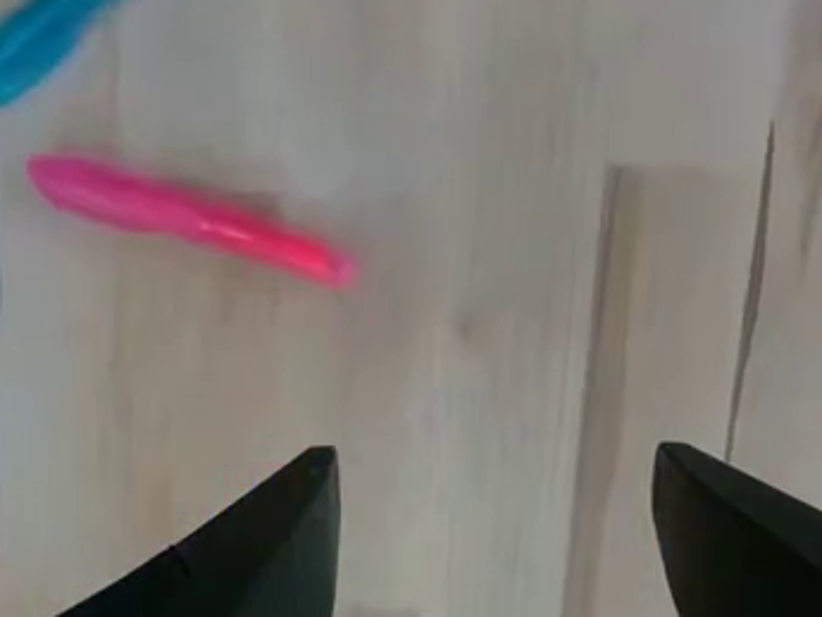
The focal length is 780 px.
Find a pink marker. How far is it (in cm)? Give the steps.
Pixel: (148, 206)
Edges: (29, 170), (353, 268)
Size in the image = √((353 − 29)² + (268 − 170)²) = 338 px
True size ≈ 8.9 cm
Depth = focal length × true size ÷ size in the image = 780 × 8.9 ÷ 338 = 20.5 cm
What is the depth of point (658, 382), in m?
0.22
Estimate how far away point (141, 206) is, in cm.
20.6
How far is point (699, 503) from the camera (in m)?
0.10
